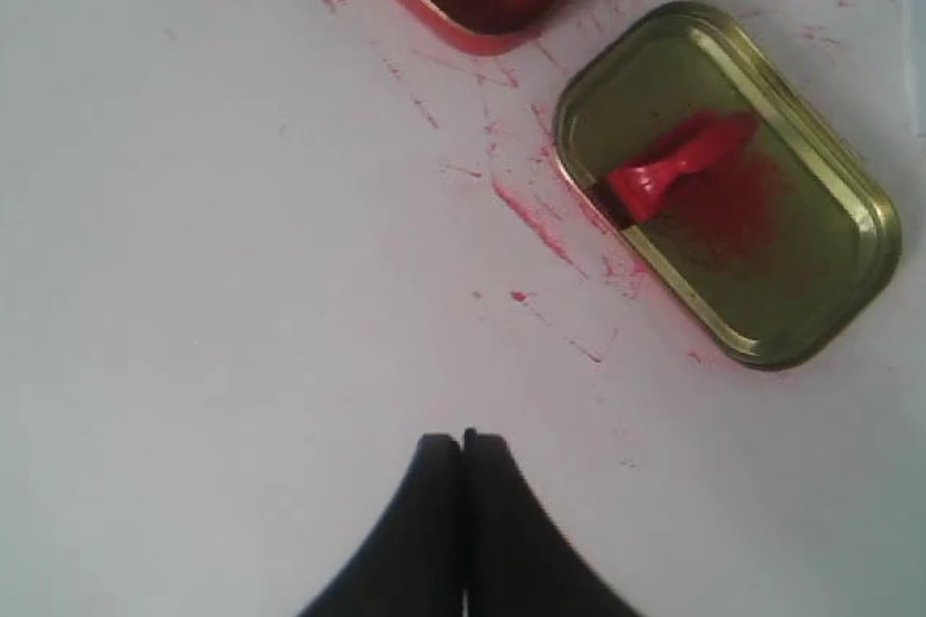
Prompt: left/right distance from the fingertips to the tin at (782,255)
Report lengths in cm.
Response: 12.3 centimeters to the right, approximately.

Prompt: How far ahead of the fingertips is the tin at (782,255), measured along the gripper's pointing direction? Report lengths in cm.
Response: Around 17.4 centimeters to go.

